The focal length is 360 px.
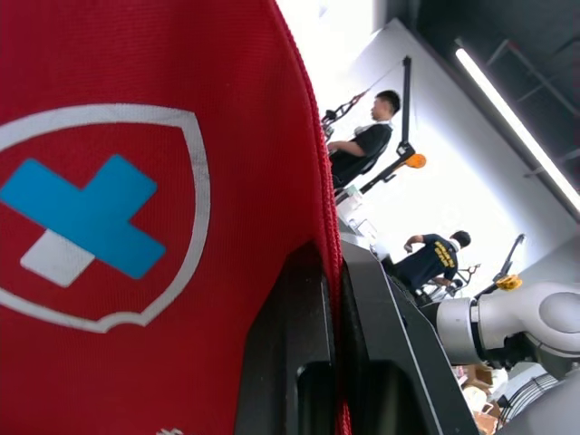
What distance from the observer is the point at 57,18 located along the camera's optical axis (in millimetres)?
97

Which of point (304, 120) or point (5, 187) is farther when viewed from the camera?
point (5, 187)

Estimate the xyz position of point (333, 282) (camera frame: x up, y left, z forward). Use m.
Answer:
(-0.013, -0.009, 0.074)

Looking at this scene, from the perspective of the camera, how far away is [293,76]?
8.0cm

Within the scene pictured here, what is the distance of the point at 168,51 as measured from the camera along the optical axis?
95 millimetres

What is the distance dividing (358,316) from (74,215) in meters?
0.101

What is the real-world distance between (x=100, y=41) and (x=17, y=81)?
0.101 ft

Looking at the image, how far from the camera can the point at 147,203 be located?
0.113 m

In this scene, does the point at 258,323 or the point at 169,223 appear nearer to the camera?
the point at 258,323

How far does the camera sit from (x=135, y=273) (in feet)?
0.404

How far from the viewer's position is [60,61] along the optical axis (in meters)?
0.101

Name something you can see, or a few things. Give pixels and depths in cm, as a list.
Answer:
- blue cross emblem [86,227]: 11.7 cm

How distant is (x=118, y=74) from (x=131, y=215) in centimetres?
4.3

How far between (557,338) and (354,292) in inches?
12.95

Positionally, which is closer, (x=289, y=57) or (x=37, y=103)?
(x=289, y=57)

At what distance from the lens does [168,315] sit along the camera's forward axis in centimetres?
12.8

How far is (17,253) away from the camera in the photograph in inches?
4.86

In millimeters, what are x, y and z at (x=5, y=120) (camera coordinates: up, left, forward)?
(30, 89, 108)
